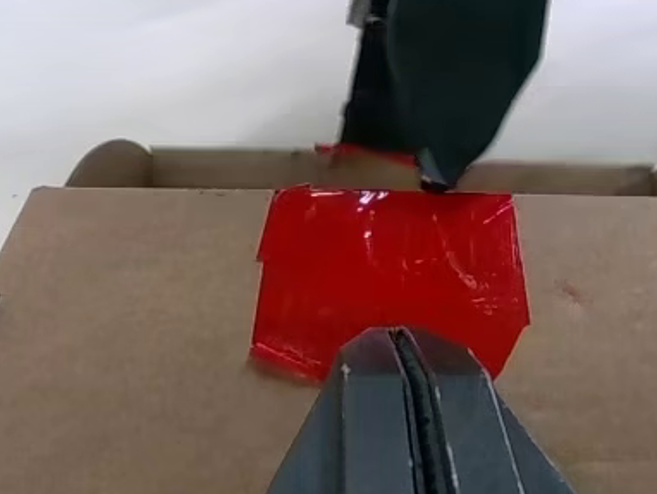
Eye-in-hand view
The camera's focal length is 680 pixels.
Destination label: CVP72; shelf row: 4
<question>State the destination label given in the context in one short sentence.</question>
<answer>The destination label is CVP72.</answer>
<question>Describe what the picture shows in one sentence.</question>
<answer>A grey gripper jaw points at a shiny red patch stuck on a brown cardboard surface, with a dark object reaching in from the top.</answer>
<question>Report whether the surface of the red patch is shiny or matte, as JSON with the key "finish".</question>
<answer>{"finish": "shiny"}</answer>
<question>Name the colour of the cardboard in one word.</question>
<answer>Brown</answer>
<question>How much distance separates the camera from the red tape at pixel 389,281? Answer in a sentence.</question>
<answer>The camera is separated from the red tape at pixel 389,281 by 11.6 centimeters.</answer>
